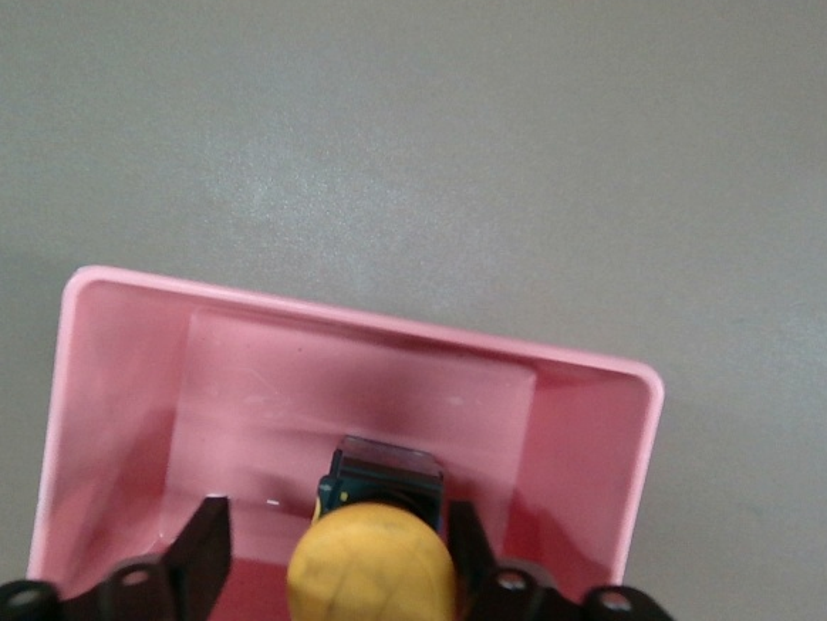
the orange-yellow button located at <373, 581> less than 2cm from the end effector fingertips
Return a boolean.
false
